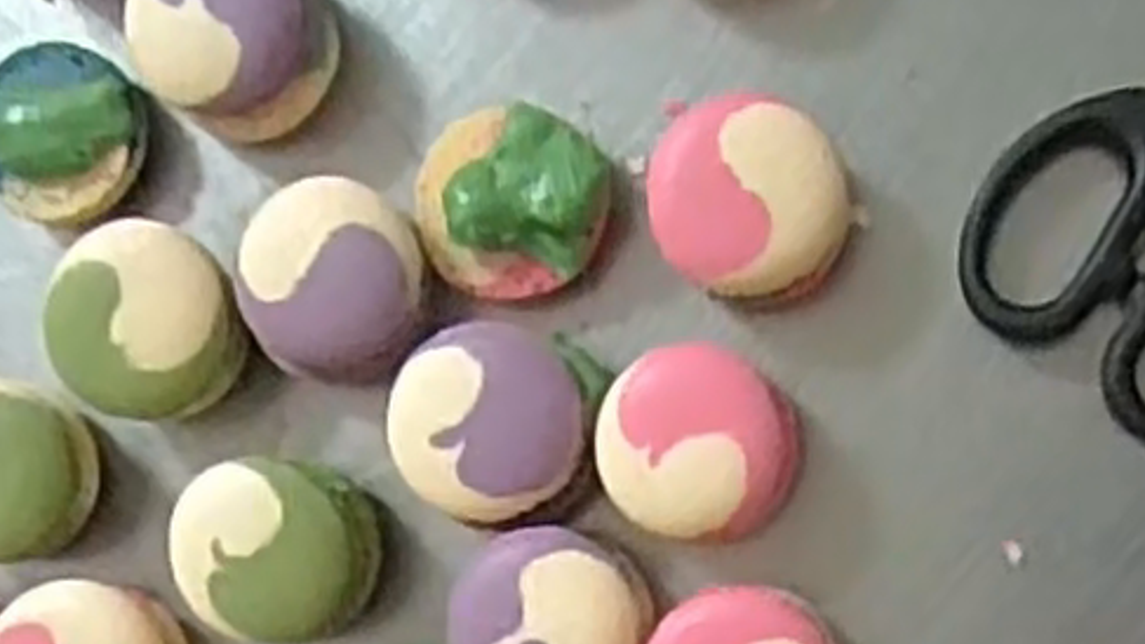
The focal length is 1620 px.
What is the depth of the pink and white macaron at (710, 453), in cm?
31.0
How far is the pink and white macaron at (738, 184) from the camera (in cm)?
30.7
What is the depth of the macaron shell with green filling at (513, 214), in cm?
31.5
